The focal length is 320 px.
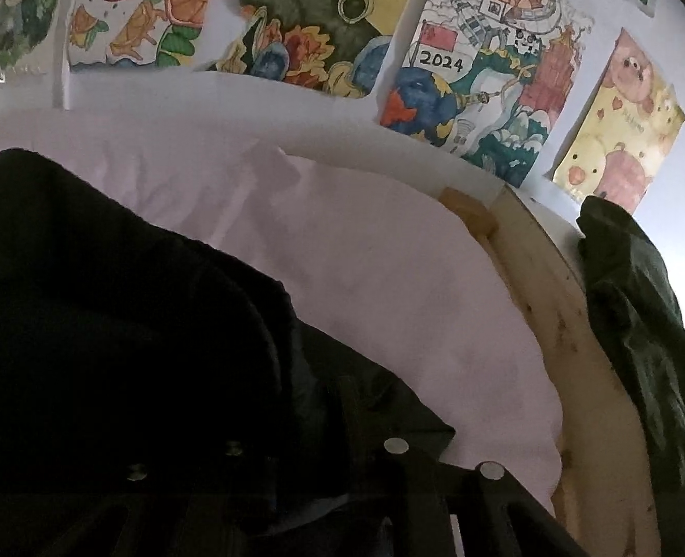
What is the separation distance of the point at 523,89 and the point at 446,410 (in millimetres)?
474

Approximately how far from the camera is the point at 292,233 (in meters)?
0.27

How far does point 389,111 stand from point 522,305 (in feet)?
1.04

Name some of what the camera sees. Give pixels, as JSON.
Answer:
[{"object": "dark green garment", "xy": [649, 337]}]

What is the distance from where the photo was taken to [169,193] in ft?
0.91

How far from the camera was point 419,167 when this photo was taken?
471 millimetres

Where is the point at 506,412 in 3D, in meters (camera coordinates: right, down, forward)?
(0.106, 0.082, 0.168)

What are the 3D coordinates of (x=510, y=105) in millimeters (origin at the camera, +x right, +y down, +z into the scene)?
(264, -269, 387)

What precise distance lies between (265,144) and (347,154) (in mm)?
136

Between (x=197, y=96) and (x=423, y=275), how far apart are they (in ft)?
1.38

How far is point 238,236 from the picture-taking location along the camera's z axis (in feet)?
0.88

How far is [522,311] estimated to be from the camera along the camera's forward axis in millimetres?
327

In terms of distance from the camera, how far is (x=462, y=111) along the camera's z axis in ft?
1.33

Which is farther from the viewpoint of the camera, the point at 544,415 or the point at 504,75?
the point at 504,75

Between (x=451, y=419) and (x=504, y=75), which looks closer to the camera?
(x=451, y=419)

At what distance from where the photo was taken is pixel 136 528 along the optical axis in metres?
0.04

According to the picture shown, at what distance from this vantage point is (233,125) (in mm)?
426

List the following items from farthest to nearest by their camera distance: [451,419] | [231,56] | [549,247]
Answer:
1. [231,56]
2. [549,247]
3. [451,419]
